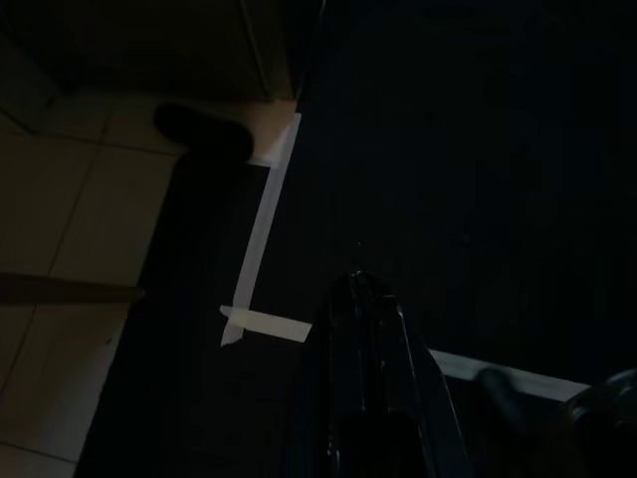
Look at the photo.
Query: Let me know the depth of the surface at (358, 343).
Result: 7.8 cm
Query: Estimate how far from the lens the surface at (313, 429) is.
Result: 6.5 cm
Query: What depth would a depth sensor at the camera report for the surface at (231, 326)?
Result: 49.3 cm
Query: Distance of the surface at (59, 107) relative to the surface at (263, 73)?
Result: 38.5 cm
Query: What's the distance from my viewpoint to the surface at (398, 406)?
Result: 6.6 cm
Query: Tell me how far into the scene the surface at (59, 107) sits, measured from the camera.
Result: 66.3 cm
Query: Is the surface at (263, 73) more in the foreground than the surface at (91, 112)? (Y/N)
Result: Y
